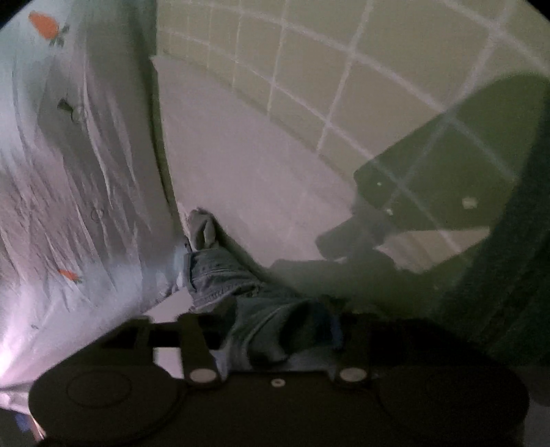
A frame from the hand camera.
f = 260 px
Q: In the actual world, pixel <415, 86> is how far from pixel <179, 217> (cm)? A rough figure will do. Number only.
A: 53
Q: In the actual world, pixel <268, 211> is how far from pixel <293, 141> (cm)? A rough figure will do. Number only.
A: 7
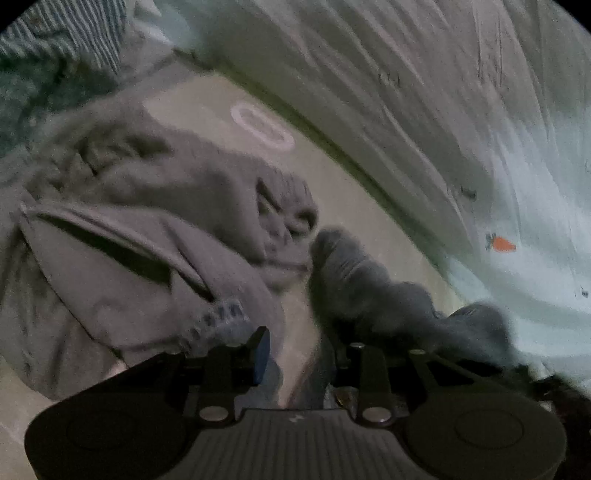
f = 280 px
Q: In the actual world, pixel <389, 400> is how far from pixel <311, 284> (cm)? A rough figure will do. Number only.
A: 21
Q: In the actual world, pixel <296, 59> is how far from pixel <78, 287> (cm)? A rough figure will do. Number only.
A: 36
